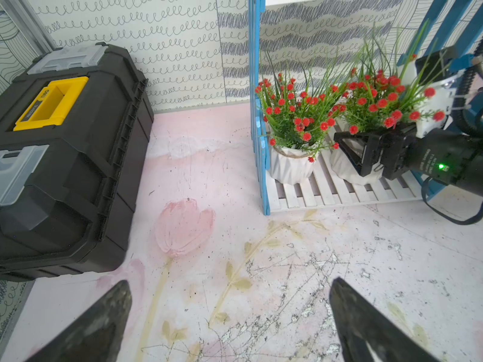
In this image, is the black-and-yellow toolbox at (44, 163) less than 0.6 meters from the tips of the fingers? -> Yep.
